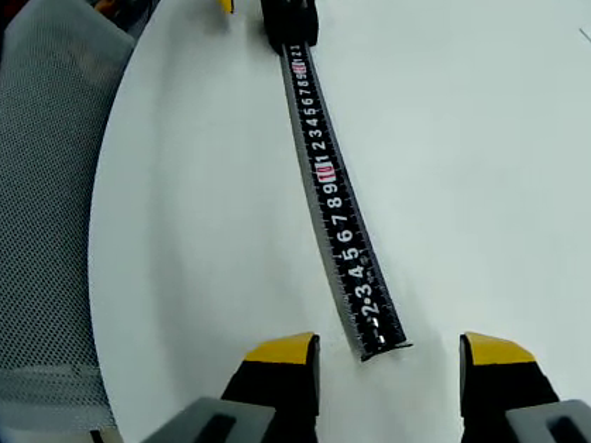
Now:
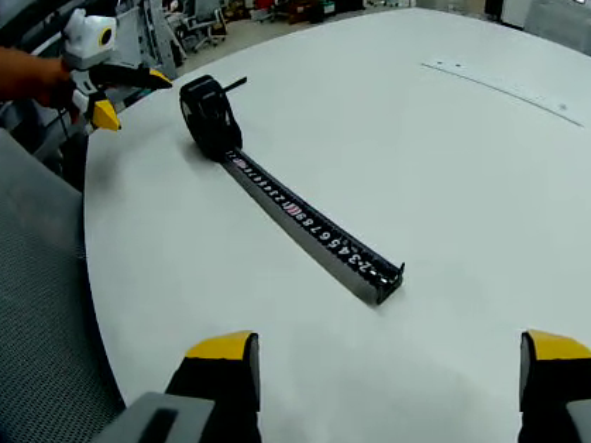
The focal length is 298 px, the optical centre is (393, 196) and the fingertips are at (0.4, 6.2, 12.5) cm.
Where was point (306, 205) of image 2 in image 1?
[344, 174]
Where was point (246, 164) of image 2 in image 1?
[305, 73]
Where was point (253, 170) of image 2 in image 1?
[309, 85]
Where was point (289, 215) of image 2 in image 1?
[317, 179]
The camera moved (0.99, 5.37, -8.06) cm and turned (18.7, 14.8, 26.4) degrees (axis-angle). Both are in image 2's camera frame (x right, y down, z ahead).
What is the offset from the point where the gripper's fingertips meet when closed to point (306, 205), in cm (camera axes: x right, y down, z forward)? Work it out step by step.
Match in image 1: (344, 174)
Lens distortion: small
Without the rotation = (344, 174) rotated by (-18.7, -14.8, -26.4) degrees = (276, 319)
Shift in y = 319 - 205 = 114 px
Pixels from centre = 319 - 196 = 123 px
Depth = (focal length * move down - pixels from centre * move ahead) / shift = (298 * 5.37 - 123 * (-8.06)) / 114 = (1600.26 - (-991.38)) / 114 = 2591.64 / 114 = 22.7 cm
Right of the camera ~ -6.8 cm
Down from the camera ~ 0.7 cm
Offset = (right, down, depth) - fingertips = (-6.8, 0.7, 22.7) - (0.4, 6.2, 12.5) = (-7.2, -5.5, 10.2) cm
If I closed now, would that point be between the fingertips? no
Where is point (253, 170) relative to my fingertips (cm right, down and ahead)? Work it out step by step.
Match in image 1: (309, 85)
Lens distortion: noticeable, but triangulation still works here
Without the rotation = (309, 85) rotated by (-18.7, -14.8, -26.4) degrees = (202, 247)
Shift in y = 247 - 170 = 77 px
Pixels from centre = 247 - 196 = 51 px
Depth = (focal length * move down - pixels from centre * move ahead) / shift = (298 * 5.37 - 51 * (-8.06)) / 77 = (1600.26 - (-411.06)) / 77 = 2011.32 / 77 = 26.1 cm
Right of the camera ~ -13.3 cm
Down from the camera ~ -2.5 cm
Offset = (right, down, depth) - fingertips = (-13.3, -2.5, 26.1) - (0.4, 6.2, 12.5) = (-13.7, -8.7, 13.6) cm
If I closed now, would that point be between the fingertips? no
